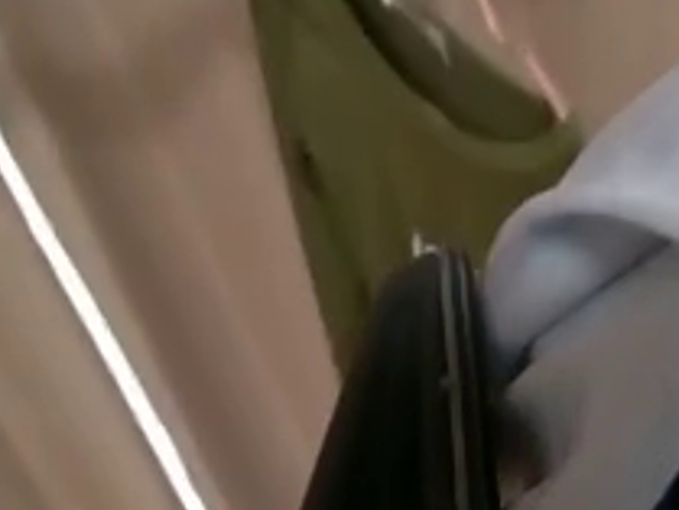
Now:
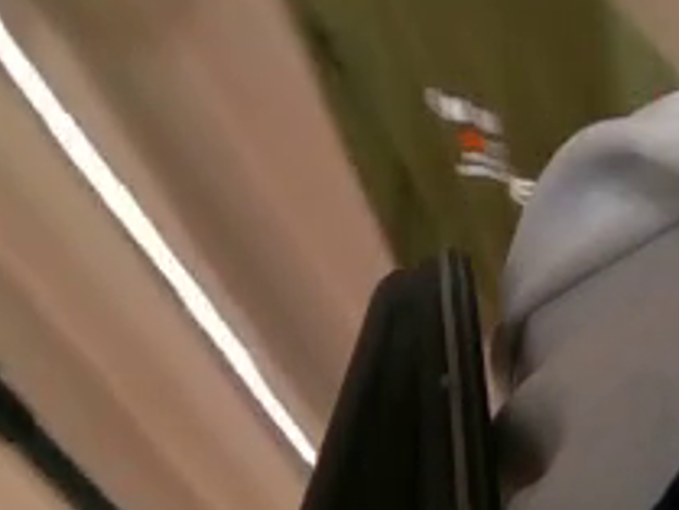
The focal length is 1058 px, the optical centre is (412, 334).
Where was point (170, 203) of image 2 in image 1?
[123, 292]
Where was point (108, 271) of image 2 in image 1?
[50, 351]
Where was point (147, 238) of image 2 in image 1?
[95, 324]
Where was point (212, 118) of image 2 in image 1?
[179, 217]
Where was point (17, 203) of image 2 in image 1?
out of view
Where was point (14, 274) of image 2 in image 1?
out of view
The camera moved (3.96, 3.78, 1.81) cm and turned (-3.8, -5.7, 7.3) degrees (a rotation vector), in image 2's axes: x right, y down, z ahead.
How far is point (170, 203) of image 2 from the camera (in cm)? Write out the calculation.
In image 1: (123, 292)
Lens distortion: small
With the camera's turn undone = (123, 292) rotated by (3.8, 5.7, -7.3) degrees = (225, 253)
Parallax in x = 225 - 170 = 55 px
Pixels from centre = 225 - 412 = -187 px
Depth = (focal length * move right - pixels from centre * move ahead) / parallax = (1058 * 3.96 - (-187) * 1.81) / 55 = (4189.68 - (-338.47)) / 55 = 4528.15 / 55 = 82.3 cm
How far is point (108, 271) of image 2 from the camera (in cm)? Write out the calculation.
In image 1: (50, 351)
Lens distortion: small
With the camera's turn undone = (50, 351) rotated by (3.8, 5.7, -7.3) degrees = (164, 319)
Parallax in x = 164 - 108 = 56 px
Pixels from centre = 164 - 412 = -248 px
Depth = (focal length * move right - pixels from centre * move ahead) / parallax = (1058 * 3.96 - (-248) * 1.81) / 56 = (4189.68 - (-448.88)) / 56 = 4638.56 / 56 = 82.8 cm
